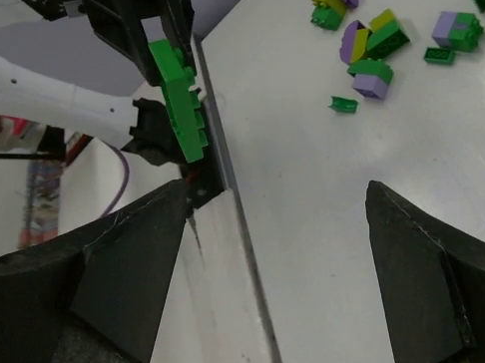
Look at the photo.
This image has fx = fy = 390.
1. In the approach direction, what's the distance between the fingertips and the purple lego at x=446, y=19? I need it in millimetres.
297 mm
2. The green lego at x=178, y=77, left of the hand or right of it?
left
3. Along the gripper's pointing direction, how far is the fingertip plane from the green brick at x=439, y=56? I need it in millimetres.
280 mm
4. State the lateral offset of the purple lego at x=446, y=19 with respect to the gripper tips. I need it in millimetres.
176 mm to the right
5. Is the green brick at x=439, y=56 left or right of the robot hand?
right
